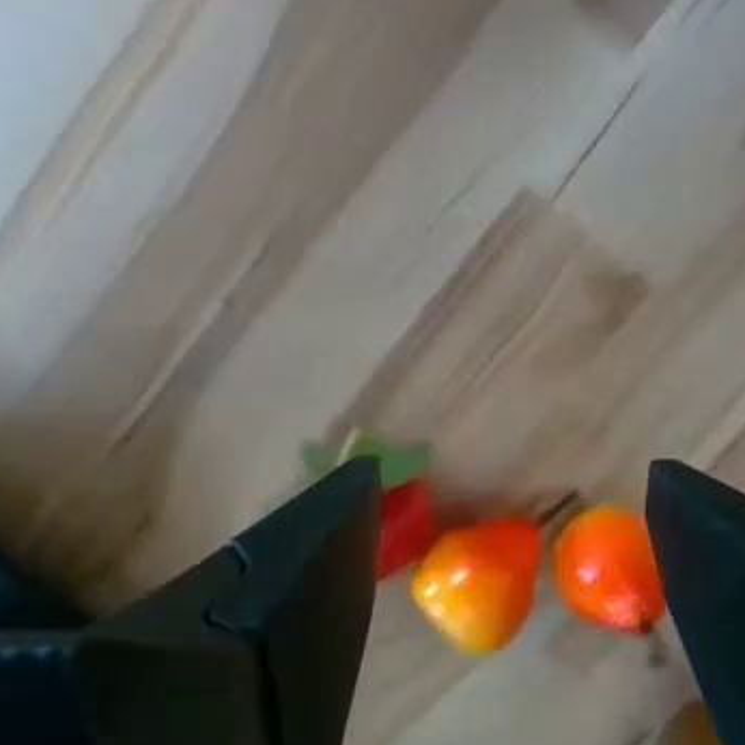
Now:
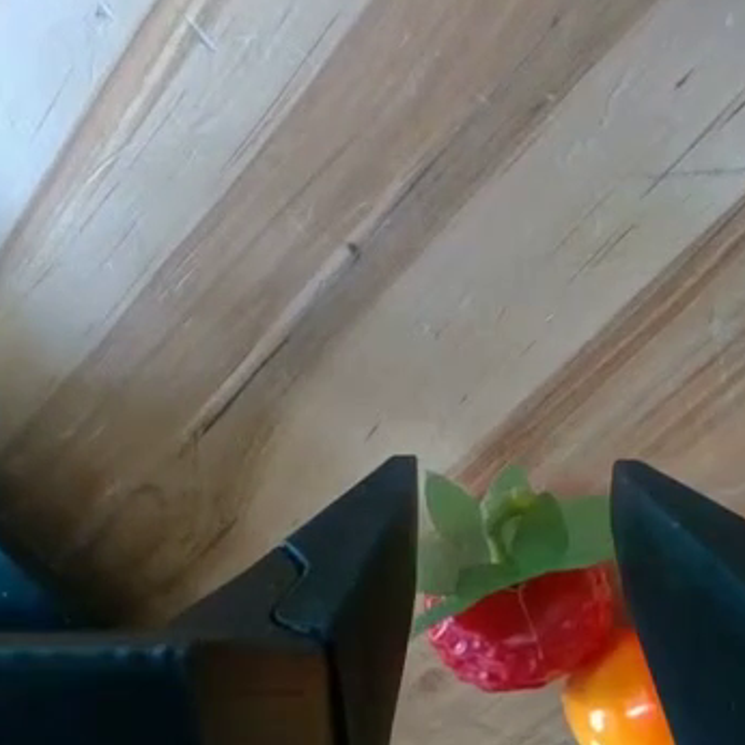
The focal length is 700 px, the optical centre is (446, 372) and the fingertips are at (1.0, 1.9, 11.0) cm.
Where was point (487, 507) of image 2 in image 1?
[344, 456]
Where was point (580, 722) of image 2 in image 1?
[420, 595]
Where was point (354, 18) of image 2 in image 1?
[213, 140]
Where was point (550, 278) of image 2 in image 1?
[366, 303]
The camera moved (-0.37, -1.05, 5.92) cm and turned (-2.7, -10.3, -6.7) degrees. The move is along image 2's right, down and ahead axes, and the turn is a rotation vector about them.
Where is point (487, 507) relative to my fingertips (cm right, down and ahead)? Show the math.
Same point in image 1: (344, 456)
Lens distortion: small
Corrected for the turn = (344, 456) rotated by (2.7, 10.3, 6.7) degrees = (463, 417)
Disparity in y = 417 - 507 = -90 px
Pixels from centre = 417 - 372 = 45 px
Depth = (focal length * move down - pixels from centre * move ahead) / disparity = (700 * (-1.05) - 45 * 5.92) / (-90) = (-735 - 266.4) / (-90) = -1001.4 / (-90) = 11.1 cm
Right of the camera = (x - centre x) * depth / focal length = (487 - 446) * 11.1 / 700 = 0.7 cm
Down from the camera = (y - centre y) * depth / focal length = (507 - 372) * 11.1 / 700 = 2.1 cm
From the fingertips = (right, down, depth) - fingertips = (0.7, 2.1, 11.1) - (1.0, 1.9, 11.0) = (-0.3, 0.2, 0.1) cm
Is that point where the fingertips would close? yes
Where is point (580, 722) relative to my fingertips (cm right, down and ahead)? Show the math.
Same point in image 1: (420, 595)
Lens distortion: small
Corrected for the turn = (420, 595) rotated by (2.7, 10.3, 6.7) degrees = (522, 563)
Disparity in y = 563 - 722 = -159 px
Pixels from centre = 563 - 372 = 191 px
Depth = (focal length * move down - pixels from centre * move ahead) / disparity = (700 * (-1.05) - 191 * 5.92) / (-159) = (-735 - 1130.72) / (-159) = -1865.72 / (-159) = 11.7 cm
Right of the camera = (x - centre x) * depth / focal length = (580 - 446) * 11.7 / 700 = 2.2 cm
Down from the camera = (y - centre y) * depth / focal length = (722 - 372) * 11.7 / 700 = 5.8 cm
From the fingertips = (right, down, depth) - fingertips = (2.2, 5.8, 11.7) - (1.0, 1.9, 11.0) = (1.2, 3.9, 0.7) cm
Is that point where the fingertips would close? no
